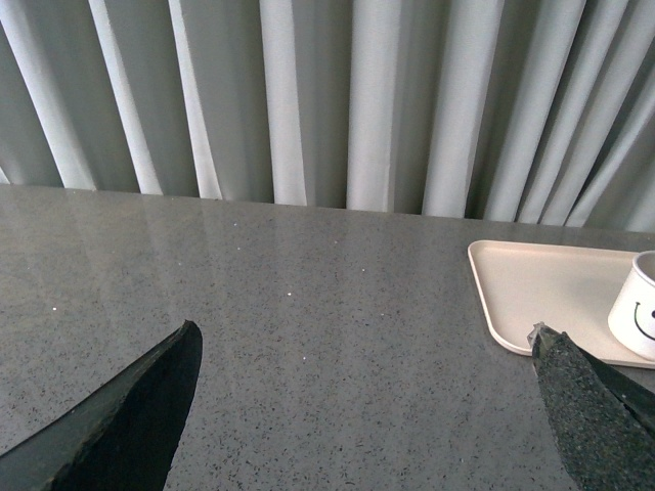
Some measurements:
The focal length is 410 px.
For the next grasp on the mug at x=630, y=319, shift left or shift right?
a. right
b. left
a
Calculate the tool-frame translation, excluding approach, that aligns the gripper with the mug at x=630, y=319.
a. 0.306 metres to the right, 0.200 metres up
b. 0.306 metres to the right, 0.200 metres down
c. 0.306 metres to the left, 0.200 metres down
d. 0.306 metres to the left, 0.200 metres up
b
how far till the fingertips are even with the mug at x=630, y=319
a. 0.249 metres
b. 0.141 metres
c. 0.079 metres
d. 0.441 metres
a
